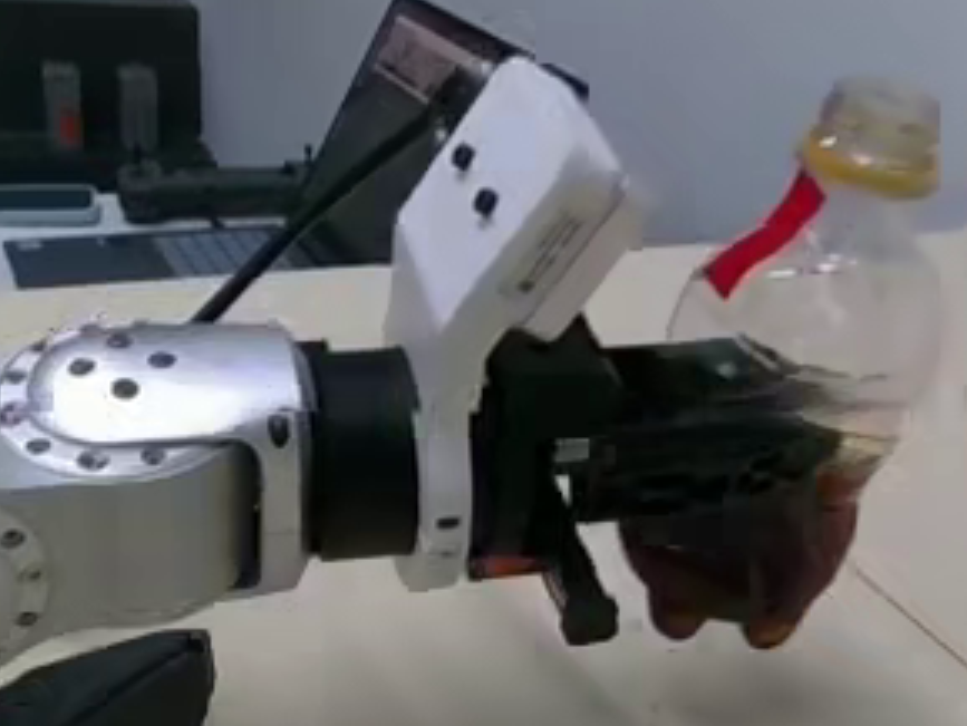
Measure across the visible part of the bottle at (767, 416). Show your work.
True span ≈ 15.6 cm
Endpoints: (662, 631), (926, 94)
Apparent span = sqrt((926 - 662)^2 + (631 - 94)^2) = 598 px
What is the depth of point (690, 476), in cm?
32.2
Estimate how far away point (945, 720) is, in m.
0.408
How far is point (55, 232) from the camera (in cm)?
101.1
